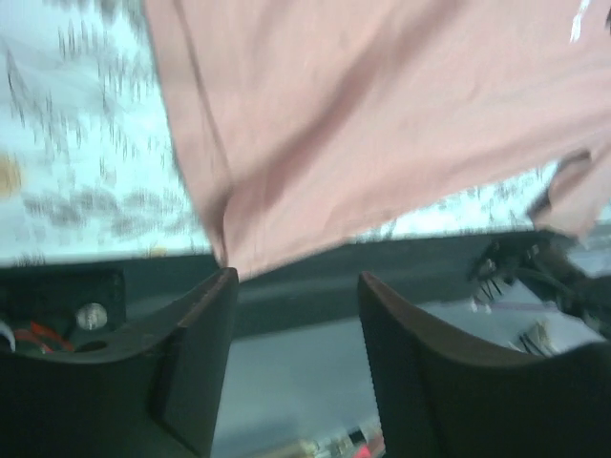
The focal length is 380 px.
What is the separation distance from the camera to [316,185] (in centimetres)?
27.9

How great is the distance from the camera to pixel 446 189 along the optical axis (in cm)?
34.5

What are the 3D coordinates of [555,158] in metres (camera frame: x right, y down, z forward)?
(0.270, -0.077, 0.389)

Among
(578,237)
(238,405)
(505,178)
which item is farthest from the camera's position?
(578,237)

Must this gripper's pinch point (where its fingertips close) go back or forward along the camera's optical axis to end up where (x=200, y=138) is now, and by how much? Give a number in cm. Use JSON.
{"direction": "forward", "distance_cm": 6.9}

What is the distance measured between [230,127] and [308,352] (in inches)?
12.19

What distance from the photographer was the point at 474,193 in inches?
14.62

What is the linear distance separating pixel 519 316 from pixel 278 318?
523mm

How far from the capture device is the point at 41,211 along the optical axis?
0.211 m

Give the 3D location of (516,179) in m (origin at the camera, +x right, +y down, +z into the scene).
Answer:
(0.227, -0.055, 0.386)

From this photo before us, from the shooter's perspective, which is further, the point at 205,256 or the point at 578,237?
the point at 578,237

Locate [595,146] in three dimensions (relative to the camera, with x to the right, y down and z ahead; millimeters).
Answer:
(326, -94, 405)

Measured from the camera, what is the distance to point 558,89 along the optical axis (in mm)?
320

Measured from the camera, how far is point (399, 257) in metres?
0.390

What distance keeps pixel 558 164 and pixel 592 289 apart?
154 mm

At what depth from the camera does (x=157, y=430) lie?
0.072 m

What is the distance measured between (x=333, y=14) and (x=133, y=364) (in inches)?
8.07

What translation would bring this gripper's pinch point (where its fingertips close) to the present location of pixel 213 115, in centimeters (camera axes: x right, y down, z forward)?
(-4.7, -8.4, 6.3)

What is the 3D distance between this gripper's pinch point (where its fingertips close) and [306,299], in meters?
0.227

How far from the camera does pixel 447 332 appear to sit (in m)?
0.084

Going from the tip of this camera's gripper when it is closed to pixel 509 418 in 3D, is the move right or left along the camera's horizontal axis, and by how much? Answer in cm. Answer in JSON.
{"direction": "right", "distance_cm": 2.9}

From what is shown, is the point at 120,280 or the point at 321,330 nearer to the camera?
the point at 120,280

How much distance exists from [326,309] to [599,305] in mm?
311

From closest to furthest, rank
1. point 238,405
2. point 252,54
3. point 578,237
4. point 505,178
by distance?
point 252,54 < point 505,178 < point 238,405 < point 578,237

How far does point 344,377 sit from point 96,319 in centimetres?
37.0

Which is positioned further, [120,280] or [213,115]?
[120,280]

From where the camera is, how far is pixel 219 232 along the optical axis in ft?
0.866
